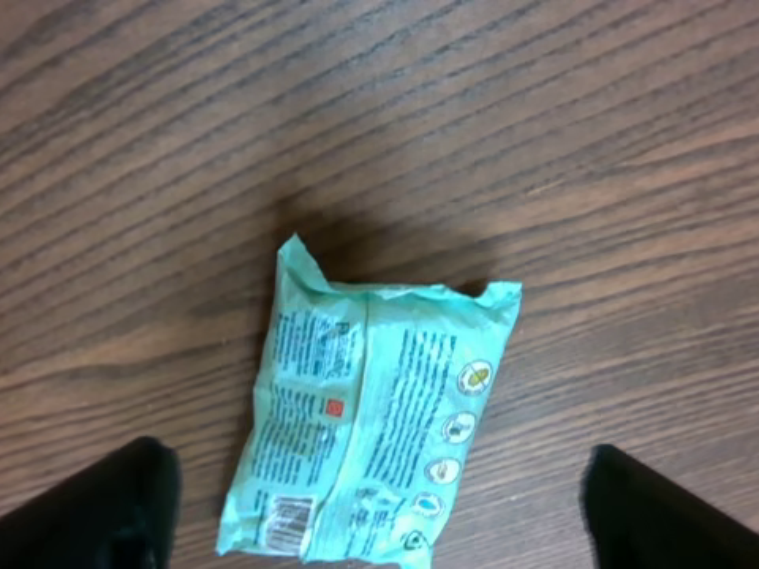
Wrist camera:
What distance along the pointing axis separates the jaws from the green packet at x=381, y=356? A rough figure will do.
0.06 m
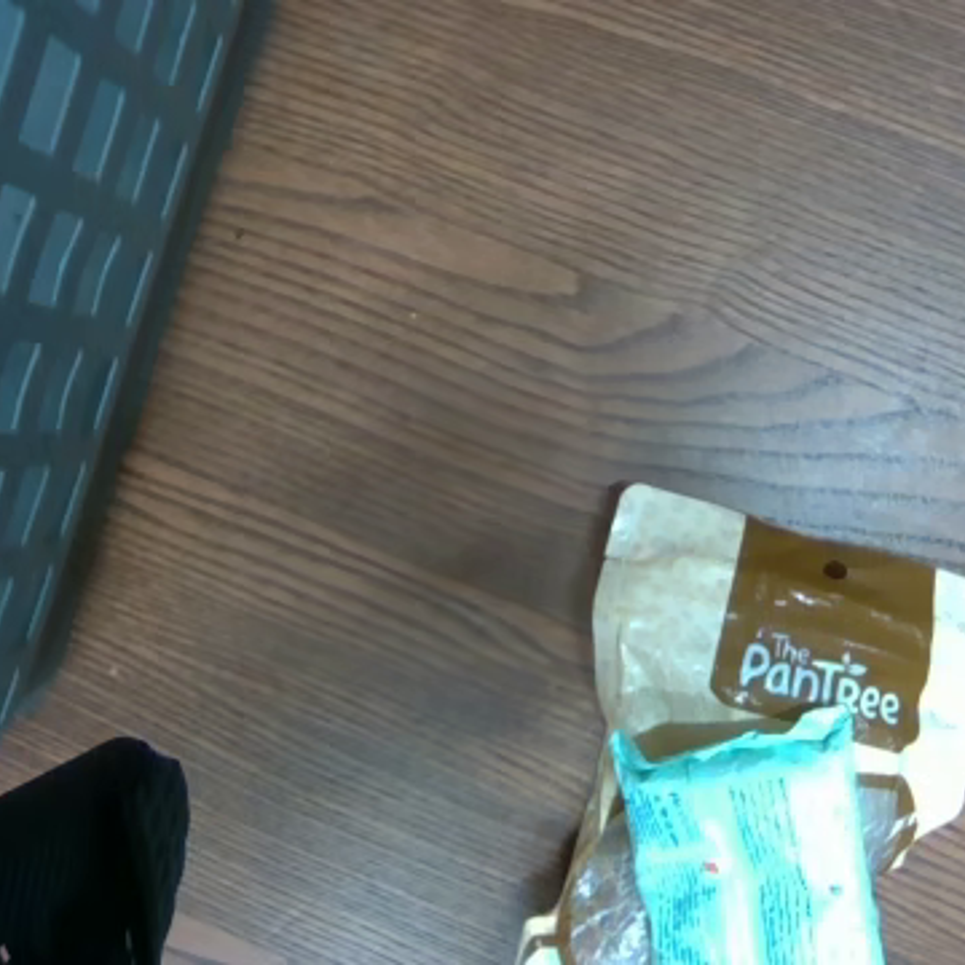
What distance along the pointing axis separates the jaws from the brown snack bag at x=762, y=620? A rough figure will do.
0.17 m
